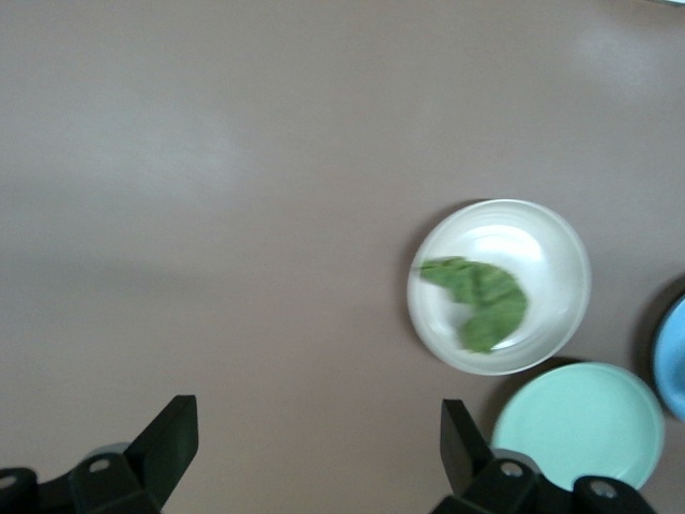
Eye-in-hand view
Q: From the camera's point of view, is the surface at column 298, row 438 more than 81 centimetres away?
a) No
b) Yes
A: a
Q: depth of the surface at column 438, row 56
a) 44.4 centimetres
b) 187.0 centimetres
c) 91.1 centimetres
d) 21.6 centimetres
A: a
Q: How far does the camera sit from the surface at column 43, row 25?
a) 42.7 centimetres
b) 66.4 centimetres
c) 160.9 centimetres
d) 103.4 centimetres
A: a
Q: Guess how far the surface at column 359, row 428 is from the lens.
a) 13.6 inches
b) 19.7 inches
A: b
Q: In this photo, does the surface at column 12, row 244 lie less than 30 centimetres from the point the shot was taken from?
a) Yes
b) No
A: b
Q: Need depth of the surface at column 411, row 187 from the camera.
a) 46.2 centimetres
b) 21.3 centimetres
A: a
